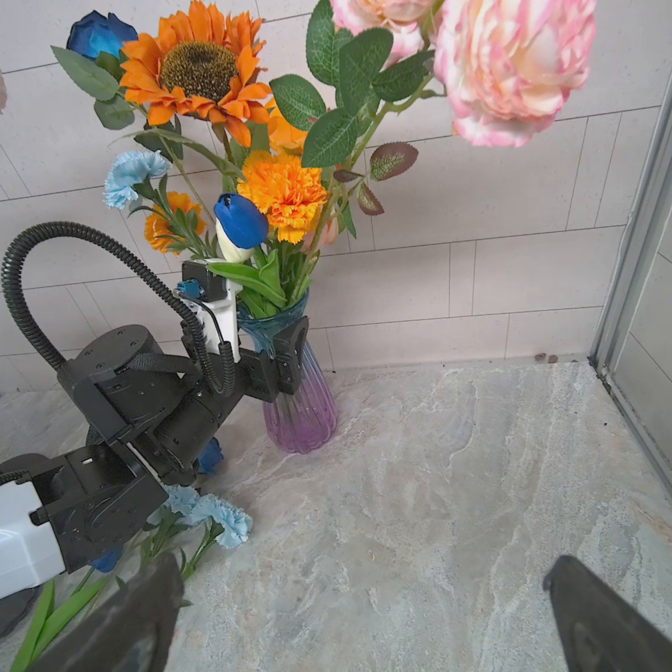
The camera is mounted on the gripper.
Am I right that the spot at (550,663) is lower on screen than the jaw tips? Yes.
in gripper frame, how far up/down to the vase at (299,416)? The gripper's vertical error to the vase at (299,416), expressed in its own frame, is 20.9 cm down.
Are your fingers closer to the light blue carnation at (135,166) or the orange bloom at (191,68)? I'd say the orange bloom.
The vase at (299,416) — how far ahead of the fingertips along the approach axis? 34.9 cm more.
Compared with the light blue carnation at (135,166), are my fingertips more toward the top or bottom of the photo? The fingertips are closer to the bottom edge than the light blue carnation at (135,166).
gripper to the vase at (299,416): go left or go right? Going by the photo, left.
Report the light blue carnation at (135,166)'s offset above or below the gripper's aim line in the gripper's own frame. Move the gripper 7.5 cm up.
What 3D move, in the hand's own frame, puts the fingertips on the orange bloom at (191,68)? You'd move 12.2 cm left, 13.4 cm up and 24.6 cm forward.
